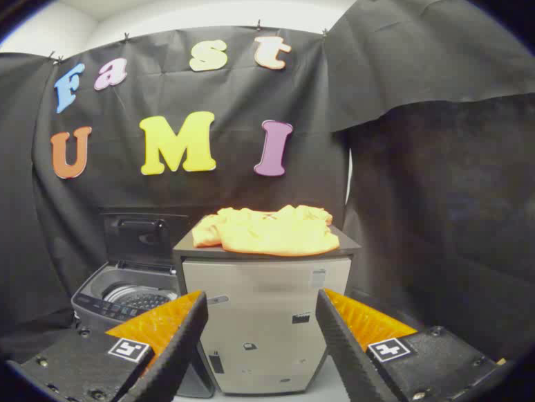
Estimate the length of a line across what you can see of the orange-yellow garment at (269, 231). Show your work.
Actual size ≈ 30.5 cm
Edges: (190, 231), (332, 231)
Apparent size = 332 - 190 = 142 px
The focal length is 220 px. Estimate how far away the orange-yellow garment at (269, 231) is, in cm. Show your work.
Distance = focal length × actual size / apparent size = 220 × 30.5 / 142 = 47.3 cm
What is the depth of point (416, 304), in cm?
58.9
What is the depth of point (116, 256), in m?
0.678
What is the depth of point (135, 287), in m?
0.649
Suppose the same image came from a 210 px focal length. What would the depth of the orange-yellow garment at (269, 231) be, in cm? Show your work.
Distance = focal length × actual size / apparent size = 210 × 30.5 / 142 = 45.1 cm
